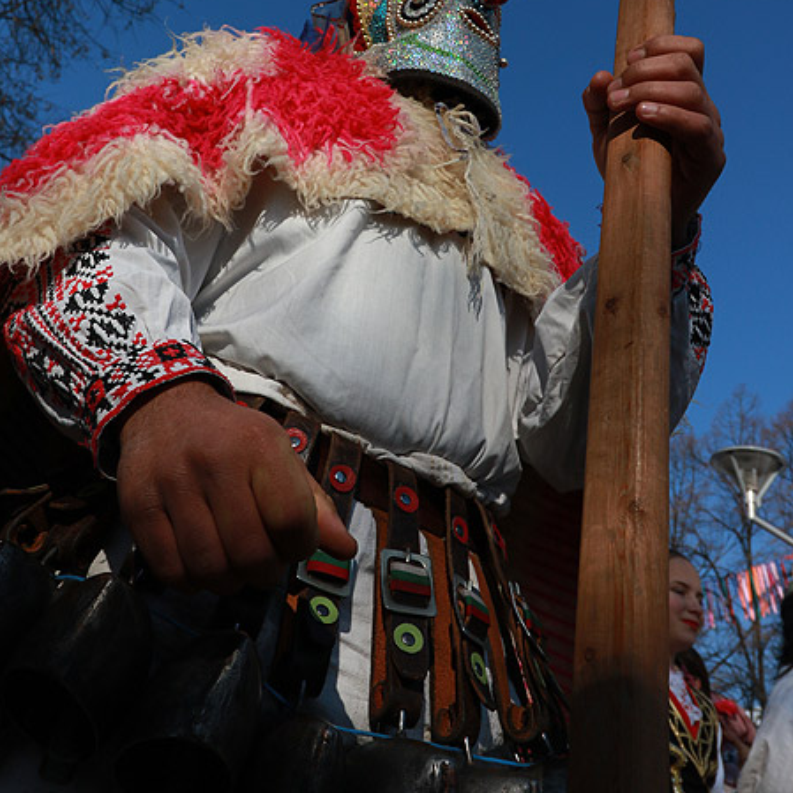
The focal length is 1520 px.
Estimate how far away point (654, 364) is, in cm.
137.0
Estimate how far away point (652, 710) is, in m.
1.217
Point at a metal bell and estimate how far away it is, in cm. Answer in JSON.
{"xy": [80, 670], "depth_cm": 130.0}
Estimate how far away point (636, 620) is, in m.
1.256
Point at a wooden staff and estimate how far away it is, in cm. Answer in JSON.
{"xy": [626, 468], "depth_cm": 132.1}
